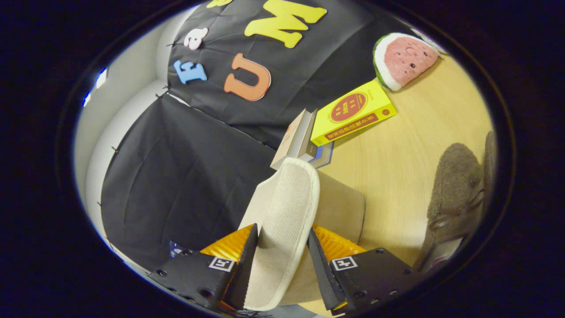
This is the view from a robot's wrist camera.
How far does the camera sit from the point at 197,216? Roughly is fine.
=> Around 84 cm.
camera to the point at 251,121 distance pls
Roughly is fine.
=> Around 96 cm.
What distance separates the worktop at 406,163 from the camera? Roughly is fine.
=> Around 18 cm.
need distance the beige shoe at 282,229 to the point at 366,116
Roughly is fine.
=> Around 33 cm.
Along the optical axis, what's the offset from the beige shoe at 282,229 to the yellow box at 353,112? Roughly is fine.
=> Around 22 cm.
